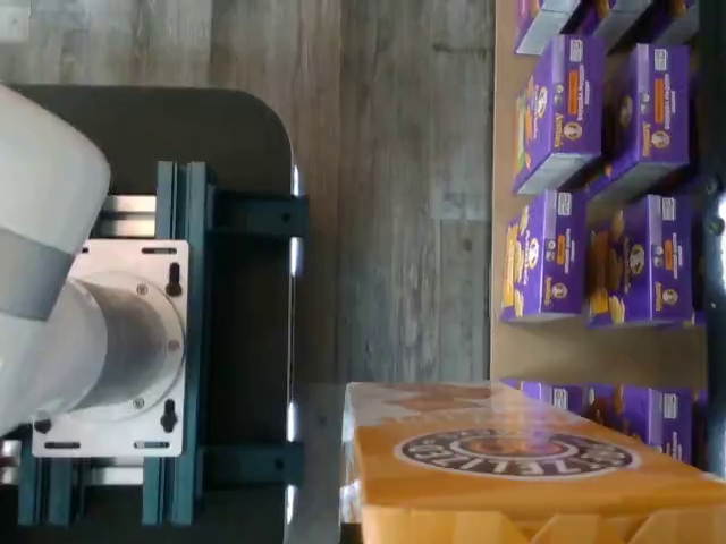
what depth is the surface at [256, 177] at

27.5 inches

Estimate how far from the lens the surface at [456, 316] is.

40.2 inches

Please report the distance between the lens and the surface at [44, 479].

24.5 inches

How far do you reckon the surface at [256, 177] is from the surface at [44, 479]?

13.6 inches

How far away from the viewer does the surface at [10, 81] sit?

41.4 inches

